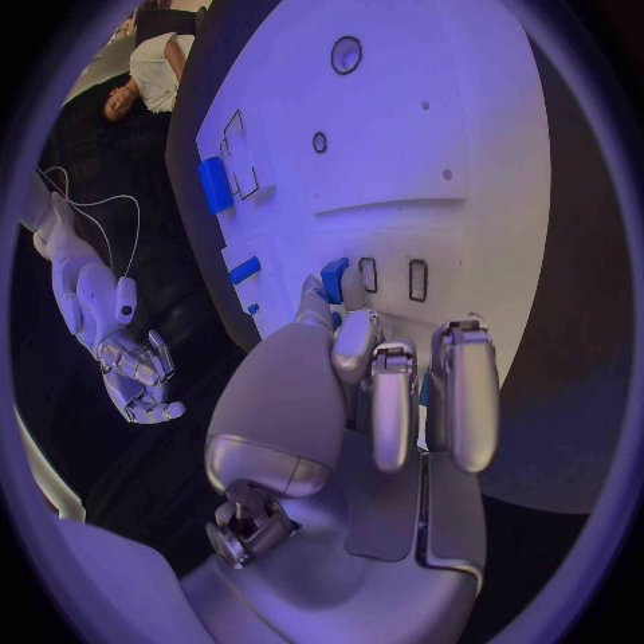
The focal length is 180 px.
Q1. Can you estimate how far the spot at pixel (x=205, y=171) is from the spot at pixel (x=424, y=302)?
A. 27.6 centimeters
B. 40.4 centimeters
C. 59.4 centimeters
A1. A

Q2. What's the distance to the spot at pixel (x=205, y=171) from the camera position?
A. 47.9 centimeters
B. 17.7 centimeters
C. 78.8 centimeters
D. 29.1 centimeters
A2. B

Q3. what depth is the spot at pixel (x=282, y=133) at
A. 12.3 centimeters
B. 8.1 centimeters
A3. A

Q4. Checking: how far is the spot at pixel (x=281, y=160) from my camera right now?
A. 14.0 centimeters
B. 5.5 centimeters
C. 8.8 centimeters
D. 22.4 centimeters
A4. A

